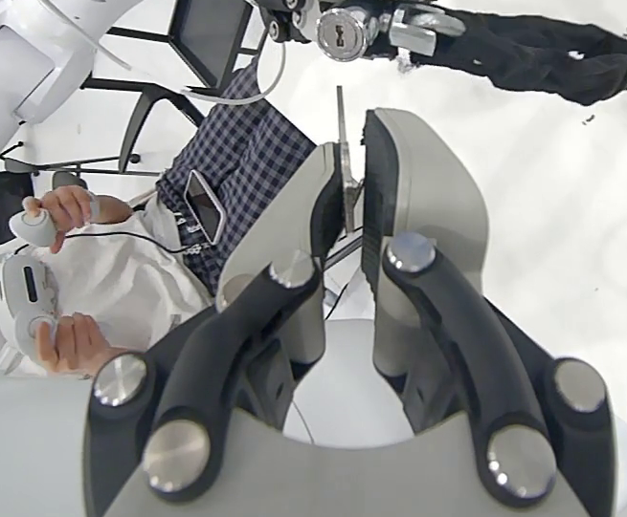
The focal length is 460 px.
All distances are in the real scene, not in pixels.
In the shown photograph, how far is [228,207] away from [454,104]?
493mm

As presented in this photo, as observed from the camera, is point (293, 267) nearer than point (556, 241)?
Yes

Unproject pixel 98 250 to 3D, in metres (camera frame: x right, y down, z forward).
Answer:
(-0.400, -0.018, 0.903)

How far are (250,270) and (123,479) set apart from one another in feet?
0.128

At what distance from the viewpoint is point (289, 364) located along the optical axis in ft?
0.298

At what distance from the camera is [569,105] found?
380 mm

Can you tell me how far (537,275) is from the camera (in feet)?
1.457

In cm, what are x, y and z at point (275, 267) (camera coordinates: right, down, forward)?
(-0.8, 0.1, 9.1)

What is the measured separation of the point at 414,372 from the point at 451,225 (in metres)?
0.030

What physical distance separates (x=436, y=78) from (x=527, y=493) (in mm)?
486

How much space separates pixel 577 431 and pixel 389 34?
13.0 cm

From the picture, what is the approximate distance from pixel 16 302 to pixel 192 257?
0.277 meters

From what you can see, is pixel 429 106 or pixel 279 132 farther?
pixel 279 132

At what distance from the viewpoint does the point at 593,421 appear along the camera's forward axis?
0.068 meters

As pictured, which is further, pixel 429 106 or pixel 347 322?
pixel 347 322

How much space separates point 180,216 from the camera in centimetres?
94.7

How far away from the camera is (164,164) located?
238.5 centimetres

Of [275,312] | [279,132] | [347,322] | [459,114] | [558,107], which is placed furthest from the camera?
[279,132]

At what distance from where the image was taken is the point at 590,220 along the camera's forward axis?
39.4cm

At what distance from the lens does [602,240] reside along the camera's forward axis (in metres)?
0.390

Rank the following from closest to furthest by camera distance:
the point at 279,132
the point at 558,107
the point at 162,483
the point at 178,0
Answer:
the point at 162,483 → the point at 558,107 → the point at 279,132 → the point at 178,0

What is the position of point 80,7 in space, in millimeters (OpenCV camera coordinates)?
(-198, -206, 359)

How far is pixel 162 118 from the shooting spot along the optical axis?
7.746ft
